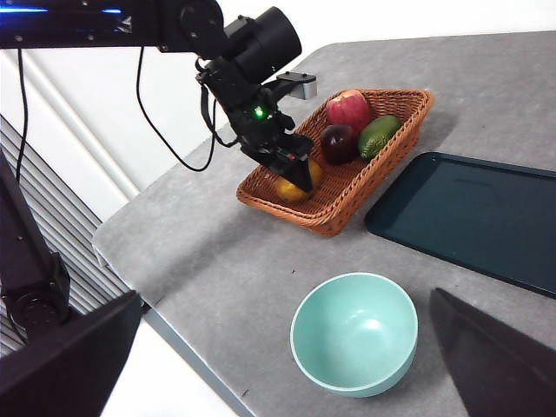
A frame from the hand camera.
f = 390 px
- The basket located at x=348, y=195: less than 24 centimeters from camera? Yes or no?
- No.
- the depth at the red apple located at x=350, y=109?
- It's 62.2 centimeters away.
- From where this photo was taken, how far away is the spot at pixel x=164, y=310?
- About 55.8 centimeters.
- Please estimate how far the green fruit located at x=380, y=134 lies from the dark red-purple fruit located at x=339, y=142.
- About 6.2 centimeters apart.
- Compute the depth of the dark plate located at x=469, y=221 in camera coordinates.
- It's about 46.1 centimeters away.
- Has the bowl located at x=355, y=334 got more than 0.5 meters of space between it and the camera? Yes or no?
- No.
